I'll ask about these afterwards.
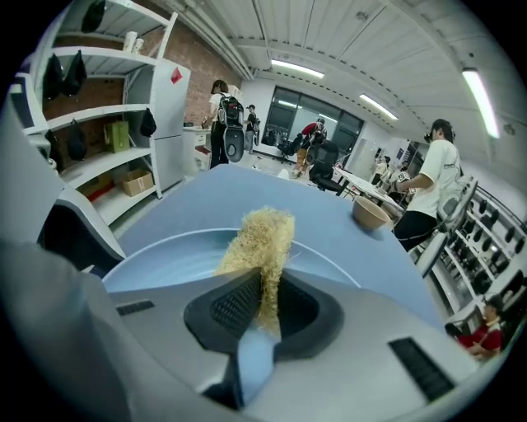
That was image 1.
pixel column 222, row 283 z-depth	0.07 m.
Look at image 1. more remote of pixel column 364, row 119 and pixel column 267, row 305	Pixel column 364, row 119.
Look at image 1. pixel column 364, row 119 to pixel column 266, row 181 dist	5.36 m.
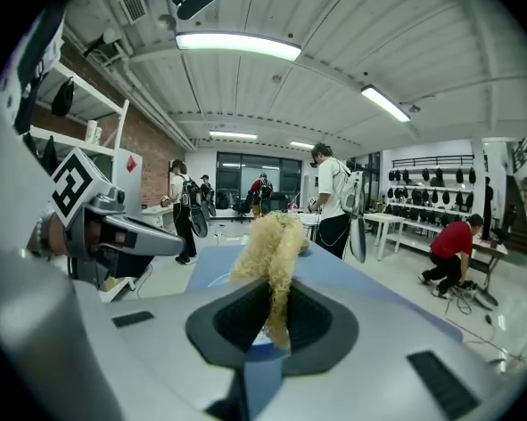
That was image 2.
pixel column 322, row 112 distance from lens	2.30 m.
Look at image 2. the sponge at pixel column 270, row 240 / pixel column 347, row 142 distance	4.71 m.
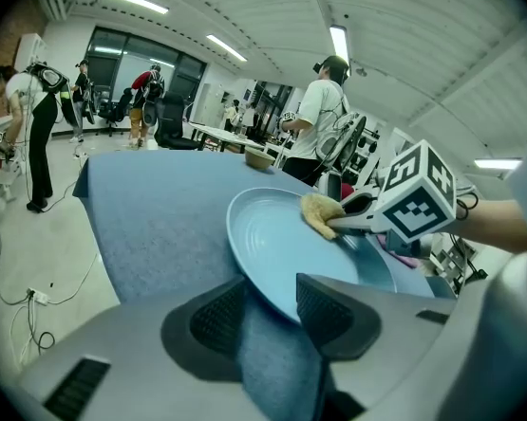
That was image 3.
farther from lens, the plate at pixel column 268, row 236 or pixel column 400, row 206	The plate at pixel column 268, row 236.
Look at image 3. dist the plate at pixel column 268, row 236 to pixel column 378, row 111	4.35 m.
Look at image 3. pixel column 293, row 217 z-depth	0.25 m.
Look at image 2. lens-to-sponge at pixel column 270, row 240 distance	0.12 m.
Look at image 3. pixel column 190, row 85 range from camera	3.28 m.
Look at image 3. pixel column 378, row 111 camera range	2.47 m.
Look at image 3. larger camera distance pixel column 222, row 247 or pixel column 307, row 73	Pixel column 307, row 73.
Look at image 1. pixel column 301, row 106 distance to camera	3.50 m.
